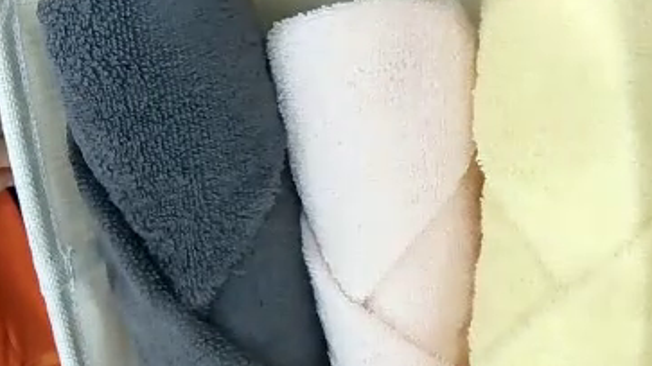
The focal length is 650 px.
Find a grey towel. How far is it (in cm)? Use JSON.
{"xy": [153, 34], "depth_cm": 19.4}
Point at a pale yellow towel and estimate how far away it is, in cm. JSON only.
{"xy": [597, 88], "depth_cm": 15.2}
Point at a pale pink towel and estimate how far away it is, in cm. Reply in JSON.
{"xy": [374, 70], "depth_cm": 19.2}
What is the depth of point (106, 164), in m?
0.207
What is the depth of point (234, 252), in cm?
21.5
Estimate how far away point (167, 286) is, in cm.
22.1
